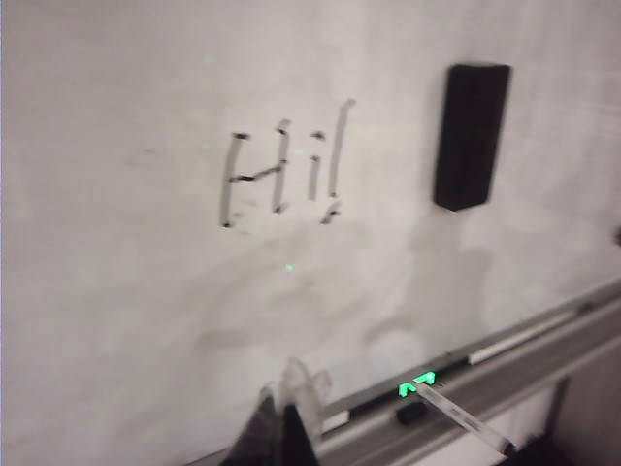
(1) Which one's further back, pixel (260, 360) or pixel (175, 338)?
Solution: pixel (260, 360)
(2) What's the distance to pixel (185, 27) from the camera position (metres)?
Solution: roughly 0.25m
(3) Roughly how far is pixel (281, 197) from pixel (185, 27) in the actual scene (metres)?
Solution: roughly 0.13m
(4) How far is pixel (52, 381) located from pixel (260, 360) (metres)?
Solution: roughly 0.15m
